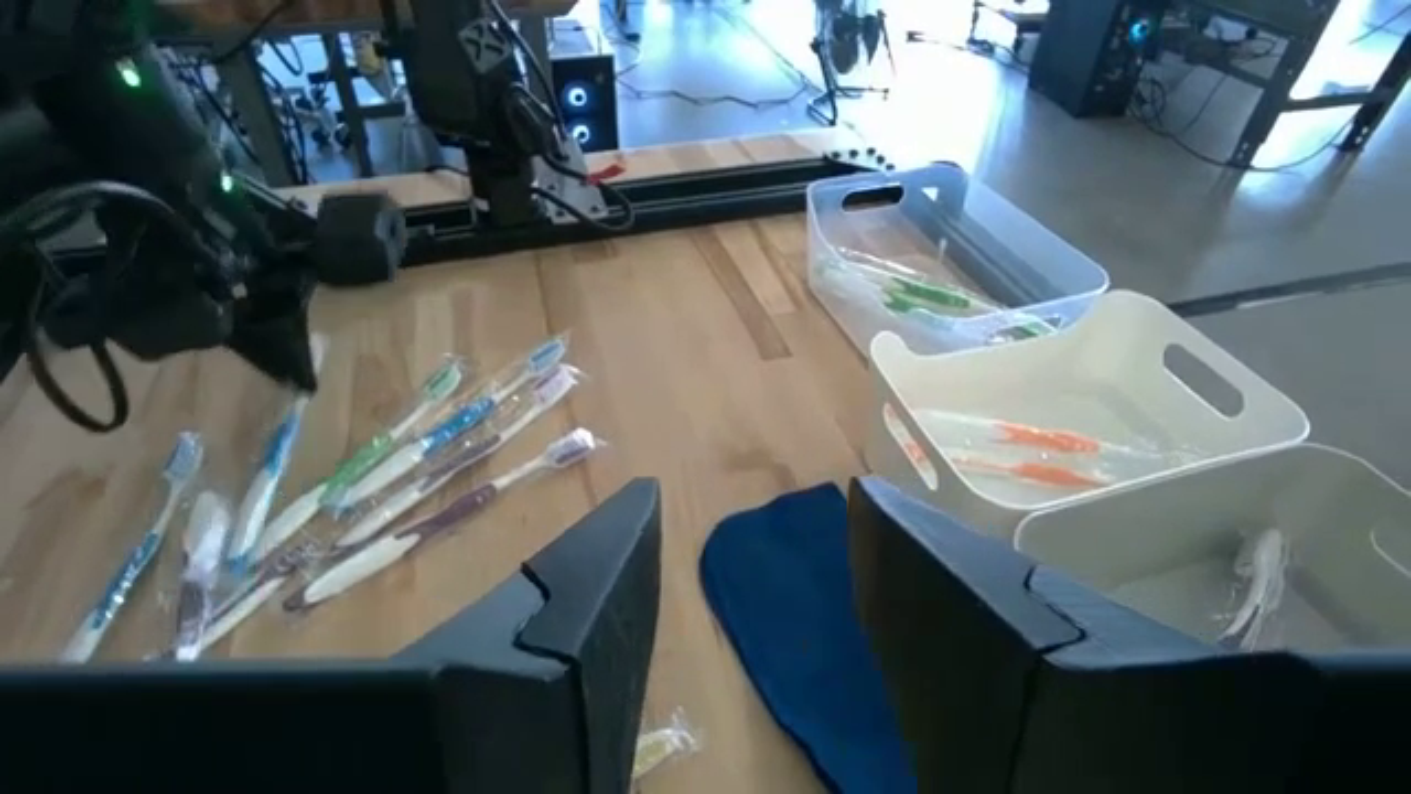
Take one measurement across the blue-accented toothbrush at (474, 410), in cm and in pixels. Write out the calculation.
Physical span ~ 18.2 cm
Opposite edges: (341, 508), (566, 344)
Span in pixels = sqrt((566 - 341)**2 + (508 - 344)**2) = 278 px
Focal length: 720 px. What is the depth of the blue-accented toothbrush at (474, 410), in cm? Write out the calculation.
Distance from the camera = focal length * physical span / span in pixels = 720 * 18.2 / 278 = 47.1 cm
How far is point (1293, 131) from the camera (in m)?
2.885
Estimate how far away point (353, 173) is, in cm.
249.5
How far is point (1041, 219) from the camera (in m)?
2.426
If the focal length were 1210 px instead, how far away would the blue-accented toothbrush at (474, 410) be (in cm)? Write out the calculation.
Distance from the camera = focal length * physical span / span in pixels = 1210 * 18.2 / 278 = 79.2 cm
